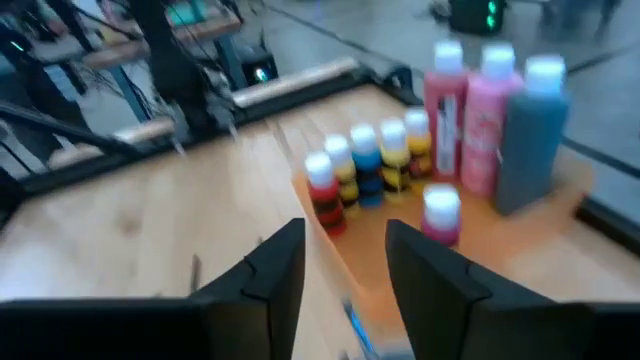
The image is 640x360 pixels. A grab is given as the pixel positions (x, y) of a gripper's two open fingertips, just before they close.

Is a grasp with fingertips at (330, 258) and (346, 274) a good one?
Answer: No

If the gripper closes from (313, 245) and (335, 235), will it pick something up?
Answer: No

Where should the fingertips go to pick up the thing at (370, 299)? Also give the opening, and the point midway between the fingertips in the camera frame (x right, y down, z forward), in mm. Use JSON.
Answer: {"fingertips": [[333, 285], [358, 274]], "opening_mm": 25, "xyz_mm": [26, 93, 296]}

